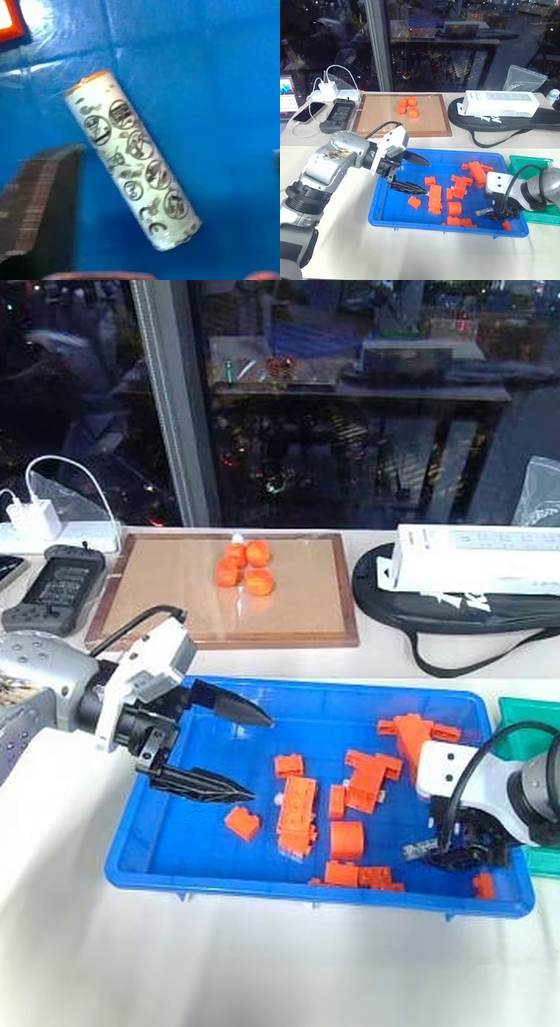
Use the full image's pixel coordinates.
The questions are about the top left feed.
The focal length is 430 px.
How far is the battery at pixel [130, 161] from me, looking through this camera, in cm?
I'd estimate 11.3 centimeters.
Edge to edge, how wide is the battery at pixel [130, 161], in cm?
I'd say 1.4 centimeters.
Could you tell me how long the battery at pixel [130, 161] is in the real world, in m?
I'd guess 0.051 meters.
